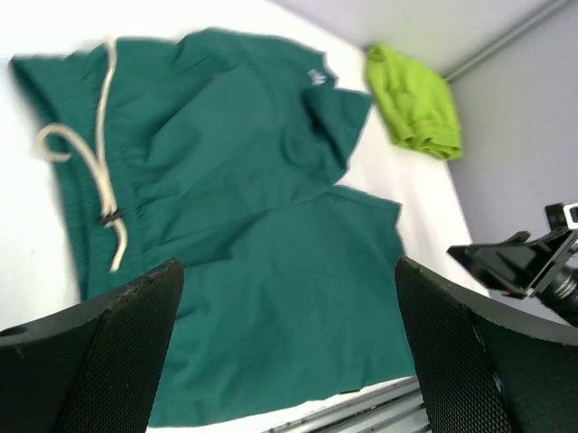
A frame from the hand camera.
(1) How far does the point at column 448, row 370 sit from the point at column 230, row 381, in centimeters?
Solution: About 29.2 centimeters.
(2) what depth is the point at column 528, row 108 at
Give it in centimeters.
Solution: About 81.3 centimeters.
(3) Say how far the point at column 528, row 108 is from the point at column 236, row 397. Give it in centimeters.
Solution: About 88.1 centimeters.
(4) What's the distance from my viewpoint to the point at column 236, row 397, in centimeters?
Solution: About 33.9 centimeters.
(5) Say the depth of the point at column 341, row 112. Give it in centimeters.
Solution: About 58.3 centimeters.
